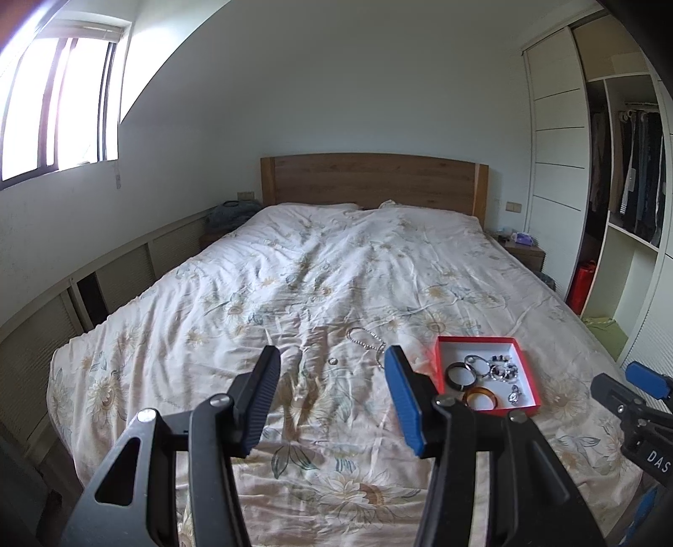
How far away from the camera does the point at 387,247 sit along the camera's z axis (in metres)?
1.174

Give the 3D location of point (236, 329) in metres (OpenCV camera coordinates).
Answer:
(-0.238, 0.113, 0.598)

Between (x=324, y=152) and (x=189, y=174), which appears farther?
(x=324, y=152)

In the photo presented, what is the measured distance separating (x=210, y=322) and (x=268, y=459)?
0.423 metres

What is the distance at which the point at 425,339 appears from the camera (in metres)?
0.576

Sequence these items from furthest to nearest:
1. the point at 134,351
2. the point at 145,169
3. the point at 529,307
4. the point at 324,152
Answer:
the point at 324,152 → the point at 145,169 → the point at 529,307 → the point at 134,351

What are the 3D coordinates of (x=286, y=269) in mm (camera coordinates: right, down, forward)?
(-172, -52, 945)

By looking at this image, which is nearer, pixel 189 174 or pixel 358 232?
pixel 358 232

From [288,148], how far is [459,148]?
4.572 feet

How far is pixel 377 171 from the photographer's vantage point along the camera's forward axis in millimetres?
1842

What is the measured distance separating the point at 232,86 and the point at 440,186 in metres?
1.988

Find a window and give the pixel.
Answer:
(54, 105)

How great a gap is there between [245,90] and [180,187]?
1044 millimetres

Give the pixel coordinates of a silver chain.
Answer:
(366, 338)

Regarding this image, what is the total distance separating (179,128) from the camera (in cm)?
137.6

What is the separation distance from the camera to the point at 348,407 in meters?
0.423

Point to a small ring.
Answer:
[332,361]

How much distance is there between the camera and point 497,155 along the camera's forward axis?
5.386 feet

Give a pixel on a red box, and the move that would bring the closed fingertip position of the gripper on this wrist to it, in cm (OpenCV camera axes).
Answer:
[530, 385], offset (39.9, 17.1, 24.7)

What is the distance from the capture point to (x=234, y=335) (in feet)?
1.887

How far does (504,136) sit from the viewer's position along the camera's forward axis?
5.096 ft
